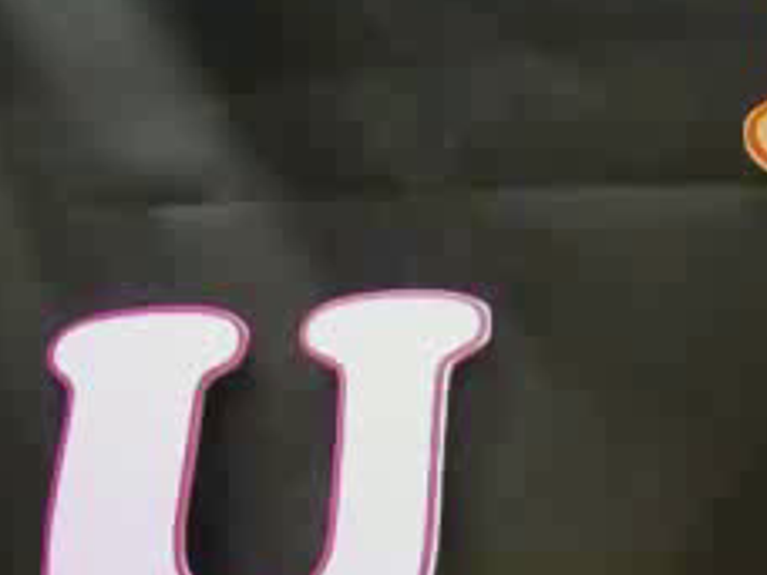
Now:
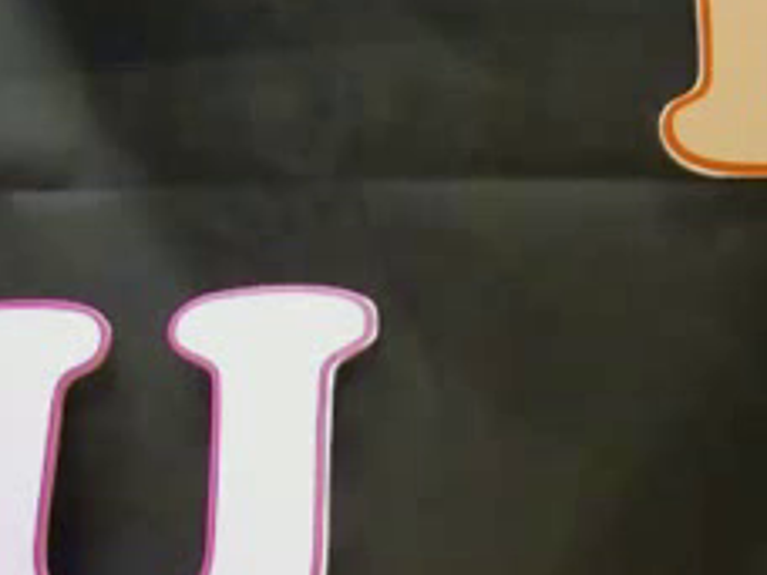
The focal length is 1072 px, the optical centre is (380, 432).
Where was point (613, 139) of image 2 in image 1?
[706, 145]
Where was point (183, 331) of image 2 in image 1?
[313, 333]
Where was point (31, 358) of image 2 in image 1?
[176, 359]
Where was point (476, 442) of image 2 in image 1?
[588, 437]
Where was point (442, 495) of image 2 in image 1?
[553, 489]
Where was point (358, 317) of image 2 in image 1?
[473, 319]
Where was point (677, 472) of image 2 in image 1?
out of view
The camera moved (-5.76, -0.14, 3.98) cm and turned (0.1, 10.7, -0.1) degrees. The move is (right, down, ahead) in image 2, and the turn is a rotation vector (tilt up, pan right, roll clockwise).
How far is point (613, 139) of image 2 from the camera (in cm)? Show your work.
In image 1: (706, 145)
Lens distortion: too large to triangulate
Depth by eye ≈ 66.3 cm
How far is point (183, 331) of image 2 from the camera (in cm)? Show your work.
In image 1: (313, 333)
Lens distortion: too large to triangulate
Depth by eye ≈ 73.3 cm
